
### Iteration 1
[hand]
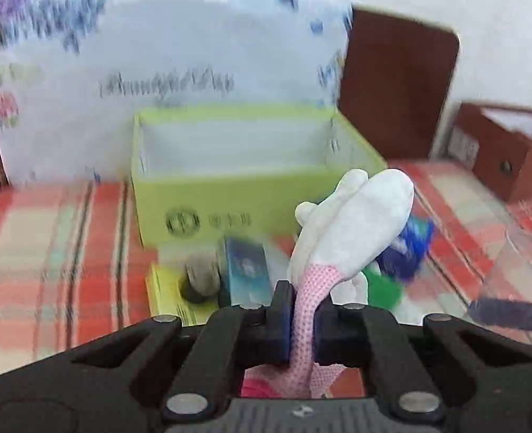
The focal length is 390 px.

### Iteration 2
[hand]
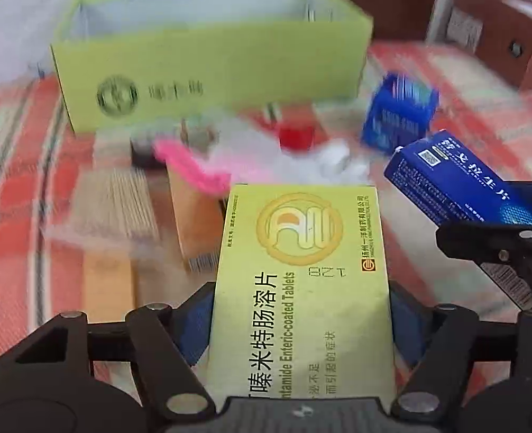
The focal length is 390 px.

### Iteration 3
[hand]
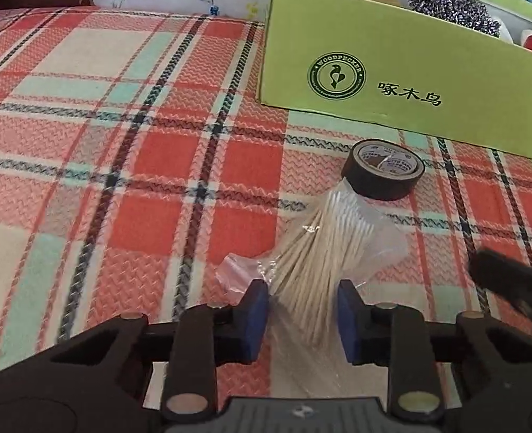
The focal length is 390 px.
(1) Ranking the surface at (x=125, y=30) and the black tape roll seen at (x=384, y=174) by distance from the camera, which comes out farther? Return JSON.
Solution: {"value": "surface at (x=125, y=30)"}
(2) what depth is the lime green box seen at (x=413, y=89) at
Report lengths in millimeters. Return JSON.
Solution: {"value_mm": 232}
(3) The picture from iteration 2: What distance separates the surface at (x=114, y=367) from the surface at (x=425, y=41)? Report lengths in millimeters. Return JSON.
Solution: {"value_mm": 600}
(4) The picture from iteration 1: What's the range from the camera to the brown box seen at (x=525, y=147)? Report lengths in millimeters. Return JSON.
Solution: {"value_mm": 502}
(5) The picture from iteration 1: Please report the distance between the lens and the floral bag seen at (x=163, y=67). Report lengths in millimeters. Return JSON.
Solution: {"value_mm": 450}
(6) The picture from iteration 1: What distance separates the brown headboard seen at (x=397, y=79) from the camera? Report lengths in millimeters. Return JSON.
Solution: {"value_mm": 549}
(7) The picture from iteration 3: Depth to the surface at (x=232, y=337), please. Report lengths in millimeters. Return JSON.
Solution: {"value_mm": 98}
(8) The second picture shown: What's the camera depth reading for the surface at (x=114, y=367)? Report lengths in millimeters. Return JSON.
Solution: {"value_mm": 190}
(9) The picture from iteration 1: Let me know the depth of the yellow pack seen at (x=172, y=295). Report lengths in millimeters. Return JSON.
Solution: {"value_mm": 311}
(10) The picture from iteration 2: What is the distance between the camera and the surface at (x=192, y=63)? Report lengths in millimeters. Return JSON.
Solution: {"value_mm": 302}
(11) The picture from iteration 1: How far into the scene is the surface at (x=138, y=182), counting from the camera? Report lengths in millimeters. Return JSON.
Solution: {"value_mm": 360}
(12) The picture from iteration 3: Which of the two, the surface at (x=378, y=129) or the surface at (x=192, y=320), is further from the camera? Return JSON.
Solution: {"value": "surface at (x=378, y=129)"}
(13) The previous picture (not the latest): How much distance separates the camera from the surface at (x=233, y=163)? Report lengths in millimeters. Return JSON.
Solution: {"value_mm": 240}
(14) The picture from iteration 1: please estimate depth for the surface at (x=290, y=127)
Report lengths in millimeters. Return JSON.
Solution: {"value_mm": 541}
